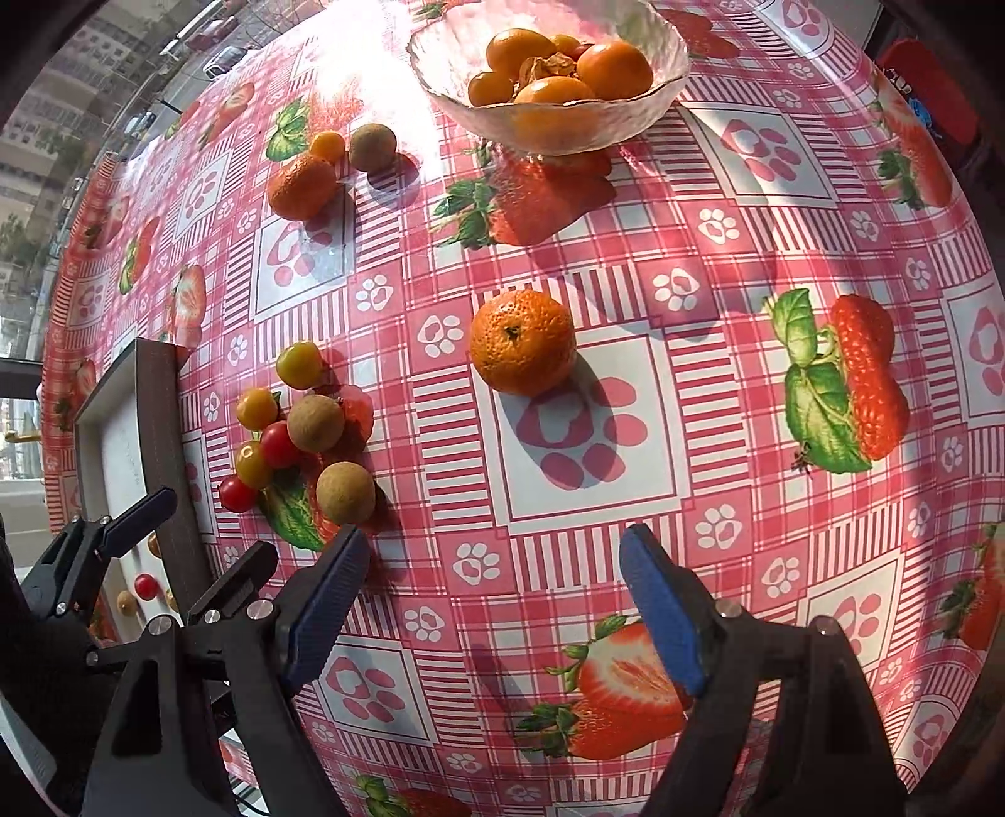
Check whether the width of the mandarin at pixel [521, 333] is under 7.7 cm.
=> yes
I want to know how far the mandarin at pixel [521, 333] is from the camera. Roughly is fine. Tell me briefly.
=> It's about 12 cm away.
Estimate the distance that separates the brown fruit at pixel [315, 421] and the mandarin at pixel [521, 333]. Roughly is fine. Tell me briefly.
=> Around 9 cm, point to point.
Quick one: depth of the brown fruit at pixel [315, 421]? Roughly is fine. Tell me briefly.
=> It's about 14 cm away.
distance camera the small yellow tomato at pixel [256, 406]
Roughly is fine. Tell me briefly.
=> Approximately 16 cm.
